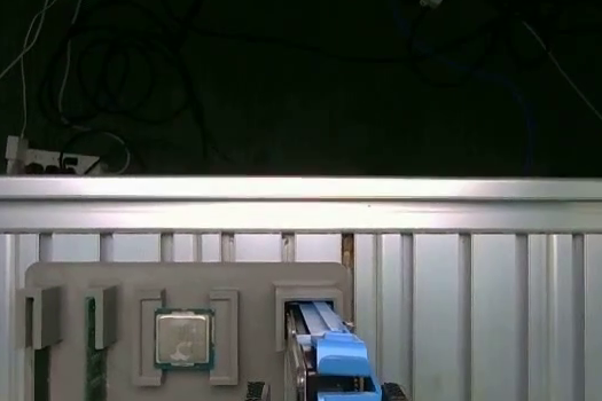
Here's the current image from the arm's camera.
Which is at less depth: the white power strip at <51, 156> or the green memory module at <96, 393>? green memory module
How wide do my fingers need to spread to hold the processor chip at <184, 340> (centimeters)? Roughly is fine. 3
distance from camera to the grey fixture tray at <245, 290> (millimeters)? 290
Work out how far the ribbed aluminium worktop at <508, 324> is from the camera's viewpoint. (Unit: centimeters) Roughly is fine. 30
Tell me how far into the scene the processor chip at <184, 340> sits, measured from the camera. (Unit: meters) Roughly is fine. 0.28
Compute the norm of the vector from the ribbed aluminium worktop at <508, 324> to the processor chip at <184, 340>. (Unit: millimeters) 214
